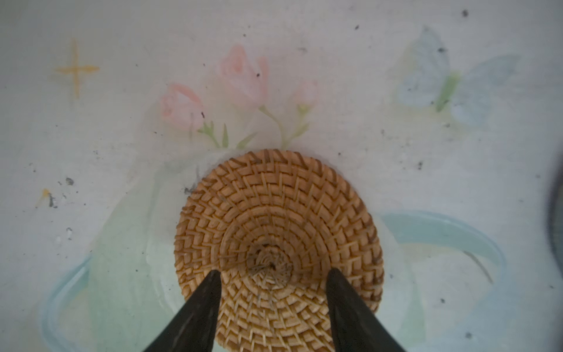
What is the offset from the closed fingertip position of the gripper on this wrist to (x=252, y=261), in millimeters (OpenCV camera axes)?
(-10, -8, 5)

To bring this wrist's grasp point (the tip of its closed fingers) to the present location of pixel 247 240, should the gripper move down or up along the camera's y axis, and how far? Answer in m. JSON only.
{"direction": "up", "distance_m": 0.018}

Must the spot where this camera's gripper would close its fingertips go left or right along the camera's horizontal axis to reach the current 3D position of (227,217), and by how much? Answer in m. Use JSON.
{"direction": "left", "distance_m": 0.023}

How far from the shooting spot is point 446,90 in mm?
87

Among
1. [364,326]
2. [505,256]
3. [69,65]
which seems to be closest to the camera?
[364,326]

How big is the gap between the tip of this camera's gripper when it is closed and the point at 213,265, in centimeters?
3.2

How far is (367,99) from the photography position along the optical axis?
0.092 m

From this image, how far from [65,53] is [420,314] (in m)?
0.232

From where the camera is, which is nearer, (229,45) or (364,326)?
(364,326)

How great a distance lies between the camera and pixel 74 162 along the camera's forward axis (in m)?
0.120

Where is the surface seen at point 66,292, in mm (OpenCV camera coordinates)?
(-137, 76, 130)

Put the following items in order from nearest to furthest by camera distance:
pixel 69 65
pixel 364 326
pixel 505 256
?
pixel 364 326, pixel 505 256, pixel 69 65

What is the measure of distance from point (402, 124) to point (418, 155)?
0.049 ft

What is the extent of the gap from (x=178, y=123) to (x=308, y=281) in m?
0.102

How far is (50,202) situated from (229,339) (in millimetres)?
137

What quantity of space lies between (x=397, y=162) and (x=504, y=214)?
0.049m

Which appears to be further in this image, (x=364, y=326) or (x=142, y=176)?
(x=142, y=176)

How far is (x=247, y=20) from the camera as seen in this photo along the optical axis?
0.320 feet

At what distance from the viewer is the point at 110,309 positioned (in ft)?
0.410

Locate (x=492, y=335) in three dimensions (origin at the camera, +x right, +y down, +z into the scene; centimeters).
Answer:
(9.9, 7.0, 9.0)

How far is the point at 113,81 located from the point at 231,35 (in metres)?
0.072

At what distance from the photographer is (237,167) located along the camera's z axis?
10.0cm

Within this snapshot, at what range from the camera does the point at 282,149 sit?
0.328ft

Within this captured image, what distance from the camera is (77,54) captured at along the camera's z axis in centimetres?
11.4

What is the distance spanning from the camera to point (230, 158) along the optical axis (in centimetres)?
10.4

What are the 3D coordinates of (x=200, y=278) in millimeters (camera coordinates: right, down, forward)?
(-39, 54, 104)

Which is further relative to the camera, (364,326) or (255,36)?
(255,36)
